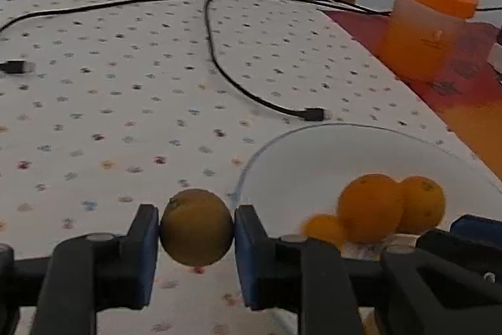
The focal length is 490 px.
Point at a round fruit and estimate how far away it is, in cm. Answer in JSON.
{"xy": [196, 220], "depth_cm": 13.9}
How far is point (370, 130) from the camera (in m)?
0.321
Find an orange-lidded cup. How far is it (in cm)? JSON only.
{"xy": [432, 7], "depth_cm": 45.3}
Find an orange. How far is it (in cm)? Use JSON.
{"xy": [370, 212], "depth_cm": 26.0}
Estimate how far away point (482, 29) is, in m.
0.749
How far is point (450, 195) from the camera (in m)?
0.299
